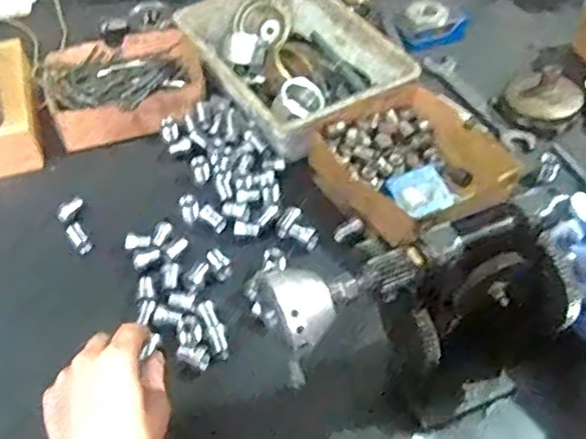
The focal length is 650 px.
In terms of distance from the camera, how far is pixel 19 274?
583 mm

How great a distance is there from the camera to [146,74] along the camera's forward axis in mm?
755

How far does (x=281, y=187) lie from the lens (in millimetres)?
650

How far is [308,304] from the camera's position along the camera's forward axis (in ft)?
1.172

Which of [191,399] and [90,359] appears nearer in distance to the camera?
[90,359]

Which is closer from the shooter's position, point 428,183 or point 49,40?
point 428,183

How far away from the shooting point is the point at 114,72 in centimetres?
74.7

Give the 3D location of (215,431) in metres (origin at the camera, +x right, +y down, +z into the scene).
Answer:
(-0.058, 0.159, 0.481)

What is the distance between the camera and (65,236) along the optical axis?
0.613 metres

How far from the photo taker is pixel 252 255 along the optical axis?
1.950 ft

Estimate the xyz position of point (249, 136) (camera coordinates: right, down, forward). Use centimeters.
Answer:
(-4.7, -9.0, 70.6)

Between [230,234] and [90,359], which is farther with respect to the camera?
[230,234]

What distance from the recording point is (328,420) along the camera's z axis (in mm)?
494

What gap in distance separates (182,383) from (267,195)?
0.215 meters

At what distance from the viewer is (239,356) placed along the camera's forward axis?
0.525 meters

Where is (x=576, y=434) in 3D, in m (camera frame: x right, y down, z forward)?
(0.211, 0.162, 0.515)

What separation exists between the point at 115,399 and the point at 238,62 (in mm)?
451

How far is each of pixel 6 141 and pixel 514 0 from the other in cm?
66.9

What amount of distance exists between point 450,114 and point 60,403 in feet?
1.569

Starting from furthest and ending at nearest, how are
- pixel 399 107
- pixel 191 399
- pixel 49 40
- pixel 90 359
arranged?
pixel 49 40
pixel 399 107
pixel 191 399
pixel 90 359

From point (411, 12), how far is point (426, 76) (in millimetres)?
106

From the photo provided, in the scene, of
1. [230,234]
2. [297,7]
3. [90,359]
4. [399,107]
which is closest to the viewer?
[90,359]

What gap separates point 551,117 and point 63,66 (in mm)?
541
